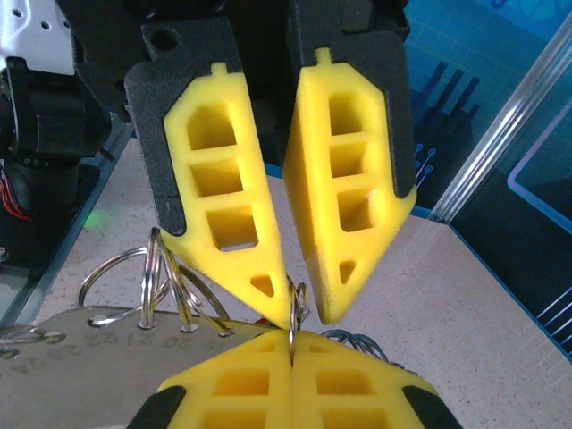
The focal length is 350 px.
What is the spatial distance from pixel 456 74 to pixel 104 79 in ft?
2.495

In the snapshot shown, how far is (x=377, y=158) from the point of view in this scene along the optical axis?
8.6 centimetres

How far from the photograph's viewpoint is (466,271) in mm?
657

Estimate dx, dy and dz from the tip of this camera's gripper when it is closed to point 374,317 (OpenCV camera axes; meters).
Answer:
(0.108, 0.091, 0.349)

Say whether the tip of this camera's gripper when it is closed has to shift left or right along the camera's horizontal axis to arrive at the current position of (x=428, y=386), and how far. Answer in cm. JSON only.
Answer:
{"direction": "right", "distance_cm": 2.5}

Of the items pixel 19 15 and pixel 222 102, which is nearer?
pixel 222 102

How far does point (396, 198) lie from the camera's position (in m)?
0.088

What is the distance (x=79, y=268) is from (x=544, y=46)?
2.919ft

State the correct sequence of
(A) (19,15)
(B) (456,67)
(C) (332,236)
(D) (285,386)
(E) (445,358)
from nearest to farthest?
(D) (285,386) → (C) (332,236) → (A) (19,15) → (E) (445,358) → (B) (456,67)

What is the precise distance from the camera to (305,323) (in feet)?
1.275

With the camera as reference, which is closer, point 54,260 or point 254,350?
point 254,350

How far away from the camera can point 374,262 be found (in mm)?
88

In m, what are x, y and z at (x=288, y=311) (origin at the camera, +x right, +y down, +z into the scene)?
(0.000, 0.022, 0.084)

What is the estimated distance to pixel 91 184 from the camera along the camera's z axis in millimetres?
433

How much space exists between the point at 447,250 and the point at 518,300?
15.8 centimetres

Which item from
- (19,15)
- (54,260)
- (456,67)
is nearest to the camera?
(19,15)

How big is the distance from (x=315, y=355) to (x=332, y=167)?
4.5 centimetres

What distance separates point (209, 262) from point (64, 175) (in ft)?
1.100

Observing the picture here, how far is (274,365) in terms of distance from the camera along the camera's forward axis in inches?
2.81

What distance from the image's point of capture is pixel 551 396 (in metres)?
0.448

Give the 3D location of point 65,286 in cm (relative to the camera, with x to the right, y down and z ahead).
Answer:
(-20.1, 6.2, 31.4)

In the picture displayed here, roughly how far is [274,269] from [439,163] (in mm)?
826

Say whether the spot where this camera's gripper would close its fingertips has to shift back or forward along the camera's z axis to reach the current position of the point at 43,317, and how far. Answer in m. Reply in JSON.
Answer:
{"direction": "forward", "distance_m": 0.189}

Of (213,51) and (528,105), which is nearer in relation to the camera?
(213,51)

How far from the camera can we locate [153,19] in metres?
0.081

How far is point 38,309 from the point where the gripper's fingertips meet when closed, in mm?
286

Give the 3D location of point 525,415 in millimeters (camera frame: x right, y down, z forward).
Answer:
(276, 228, 401)
